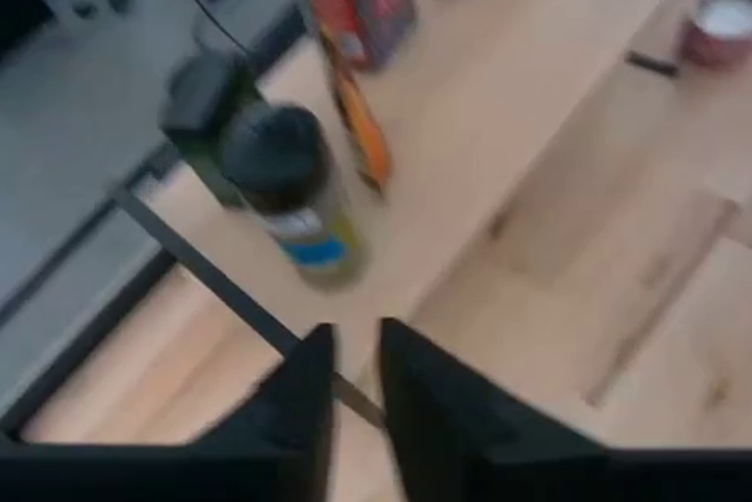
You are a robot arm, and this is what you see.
In the real world, how wide is the lid located at column 273, row 148? 4.4 cm
